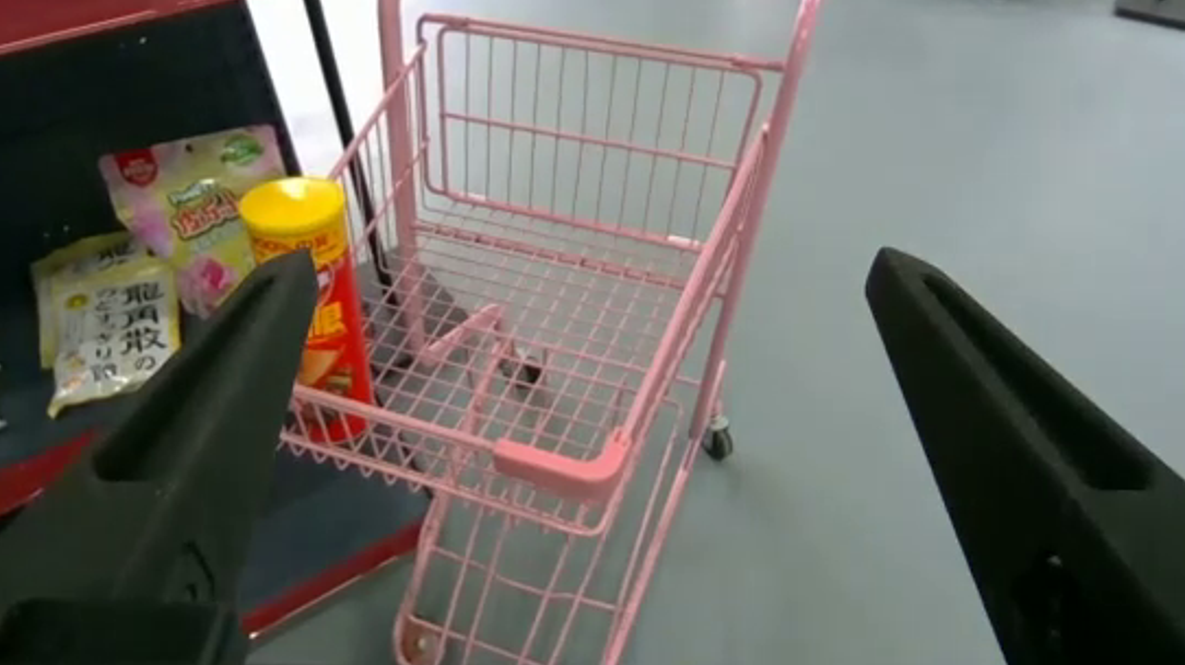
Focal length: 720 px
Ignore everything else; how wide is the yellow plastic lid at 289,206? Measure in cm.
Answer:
7
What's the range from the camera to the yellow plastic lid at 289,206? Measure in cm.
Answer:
46
